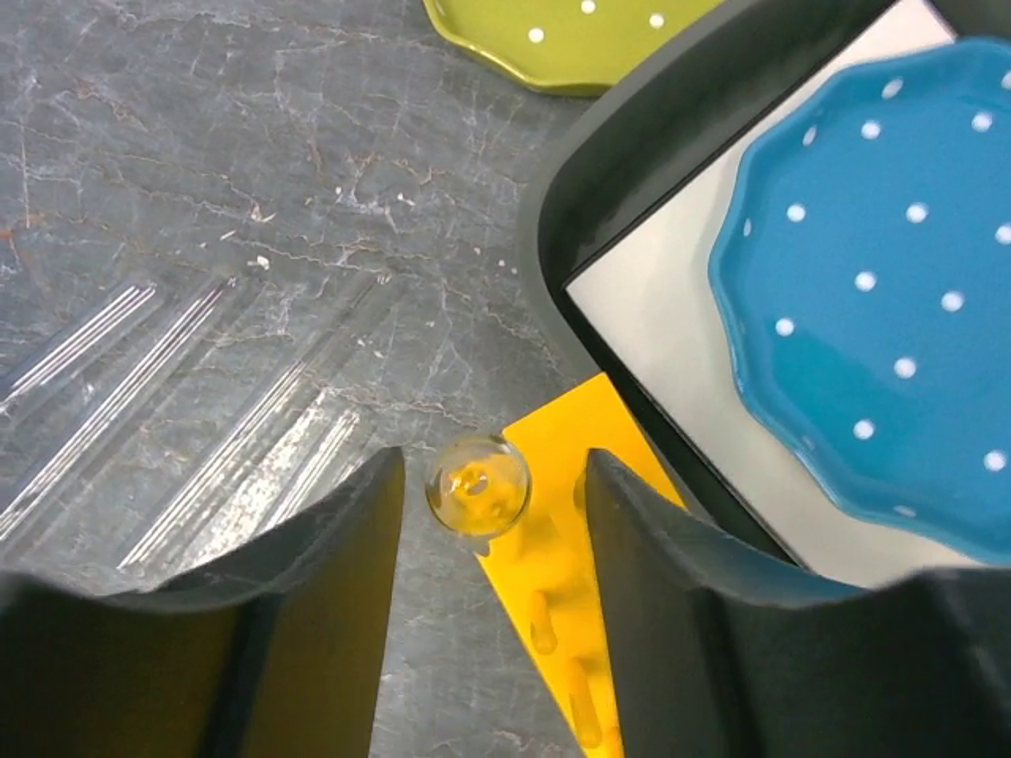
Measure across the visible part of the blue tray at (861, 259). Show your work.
True size: about 17.6 cm
Opposite edges: (860, 67), (860, 517)
Apparent size = 517 - 67 = 450 px
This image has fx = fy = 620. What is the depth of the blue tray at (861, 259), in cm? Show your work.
Depth = focal length * true size / apparent size = 620 * 17.6 / 450 = 24.2 cm
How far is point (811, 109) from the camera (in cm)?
24.4
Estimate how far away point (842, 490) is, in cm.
21.9
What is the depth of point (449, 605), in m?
0.28
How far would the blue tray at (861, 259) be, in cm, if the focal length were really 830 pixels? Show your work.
Depth = focal length * true size / apparent size = 830 * 17.6 / 450 = 32.5 cm
